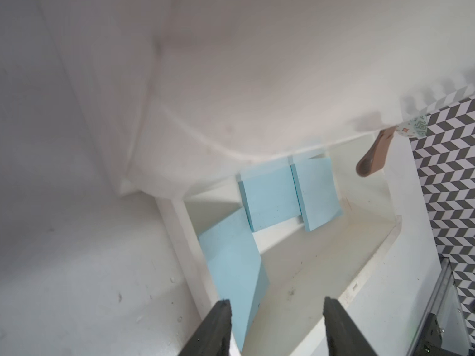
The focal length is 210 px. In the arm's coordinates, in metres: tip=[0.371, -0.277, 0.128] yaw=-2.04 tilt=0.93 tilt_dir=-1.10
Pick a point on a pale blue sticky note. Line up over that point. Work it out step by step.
Pale blue sticky note: pixel (312, 171)
Spot straight below the gripper: (192, 275)
Error right in the picture: about 0.135 m
Error up in the picture: about 0.105 m
Picture right, in the arm's axes = (cos(yaw), sin(yaw)) = (cos(-2.04), sin(-2.04)) = (-0.452, -0.892)
Picture up, in the arm's axes = (-sin(yaw), cos(yaw)) = (0.892, -0.452)
Move = error right * picture right + error up * picture up = 0.135 * (-0.452, -0.892) + 0.105 * (0.892, -0.452) = (0.033, -0.168) m
Goal = tip + move = (0.371, -0.277) + (0.033, -0.168) = (0.404, -0.445) m
Distance to move = sqrt(0.033^2 + (-0.168)^2) = 0.171 m
Lined up before moving (within 0.02 m)? 0.171 >= 0.02, so no
